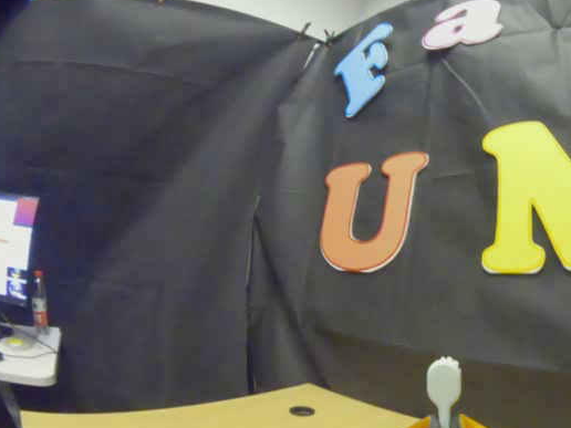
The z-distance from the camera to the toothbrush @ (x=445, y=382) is 4.5 in.
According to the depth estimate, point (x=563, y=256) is 17.0 in from the camera.
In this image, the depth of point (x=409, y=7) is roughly 40.1 in.
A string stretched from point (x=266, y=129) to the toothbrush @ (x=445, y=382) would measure 50.3 in.
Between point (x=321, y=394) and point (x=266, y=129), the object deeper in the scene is point (x=266, y=129).
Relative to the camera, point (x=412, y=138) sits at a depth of 33.0 in.
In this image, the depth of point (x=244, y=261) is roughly 46.3 in.
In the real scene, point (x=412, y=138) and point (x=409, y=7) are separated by 25.7 in, point to point.
